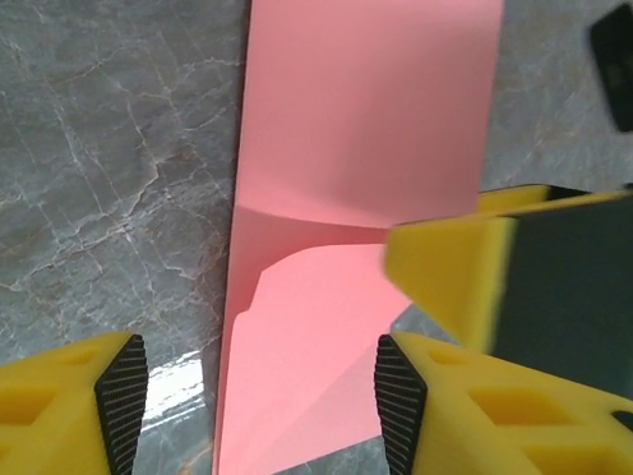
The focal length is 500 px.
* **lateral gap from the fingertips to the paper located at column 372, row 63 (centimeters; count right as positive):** +4.4
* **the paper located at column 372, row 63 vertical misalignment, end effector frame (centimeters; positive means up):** +2.3
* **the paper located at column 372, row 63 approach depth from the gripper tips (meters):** 0.132
